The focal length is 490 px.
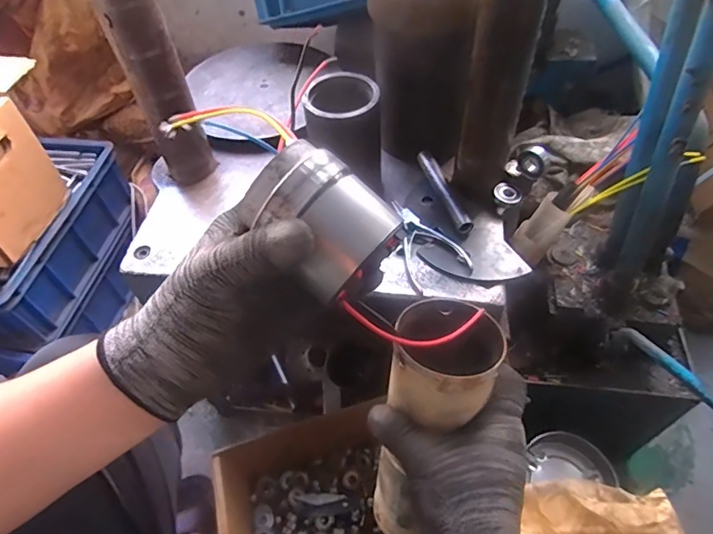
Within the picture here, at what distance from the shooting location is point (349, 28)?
90.3 cm

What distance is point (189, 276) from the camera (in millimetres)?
266

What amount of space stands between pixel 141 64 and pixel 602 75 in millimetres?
921

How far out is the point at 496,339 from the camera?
0.34 m

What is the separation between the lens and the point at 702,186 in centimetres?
88.1

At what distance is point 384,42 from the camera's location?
1.920 ft

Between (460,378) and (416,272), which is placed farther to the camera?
(416,272)

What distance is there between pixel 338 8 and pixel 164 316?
2.193ft

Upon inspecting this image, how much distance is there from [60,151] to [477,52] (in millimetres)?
894

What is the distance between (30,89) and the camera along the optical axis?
110.1 cm

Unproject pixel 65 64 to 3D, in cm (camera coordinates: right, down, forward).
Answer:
(-62.2, -43.3, 105.9)

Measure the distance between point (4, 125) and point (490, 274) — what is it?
0.77 meters

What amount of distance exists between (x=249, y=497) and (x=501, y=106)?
70.1cm

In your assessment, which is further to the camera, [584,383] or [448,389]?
[584,383]

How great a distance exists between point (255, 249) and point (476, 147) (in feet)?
1.37

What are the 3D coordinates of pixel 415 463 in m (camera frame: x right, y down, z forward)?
(0.038, 0.124, 0.313)

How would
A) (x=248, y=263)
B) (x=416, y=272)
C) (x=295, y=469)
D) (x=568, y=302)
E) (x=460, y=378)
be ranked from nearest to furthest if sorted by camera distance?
(x=248, y=263)
(x=460, y=378)
(x=416, y=272)
(x=568, y=302)
(x=295, y=469)

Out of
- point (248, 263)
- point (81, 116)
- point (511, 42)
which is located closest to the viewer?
point (248, 263)

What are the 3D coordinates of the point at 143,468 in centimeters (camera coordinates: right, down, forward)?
(-20.3, 19.2, 47.3)

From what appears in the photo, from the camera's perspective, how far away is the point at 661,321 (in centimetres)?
62.7

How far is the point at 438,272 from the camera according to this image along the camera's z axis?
0.58 m

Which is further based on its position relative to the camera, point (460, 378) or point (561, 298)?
point (561, 298)

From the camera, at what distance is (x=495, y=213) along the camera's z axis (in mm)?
636
